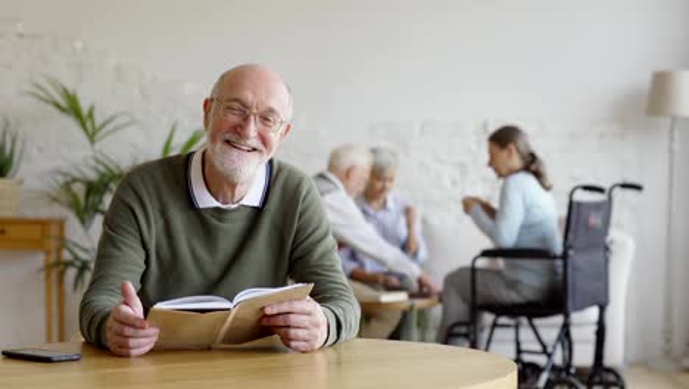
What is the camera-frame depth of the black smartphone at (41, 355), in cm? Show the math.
Edges: (1, 352), (80, 358)
True span parallel to the image plane: about 13.4 cm
Span in pixels = sqrt((80 - 1)^2 + (358 - 352)^2) = 79 px
Focal length: about 1300 px
Depth = focal length * true span / span in pixels = 1300 * 13.4 / 79 = 220.5 cm
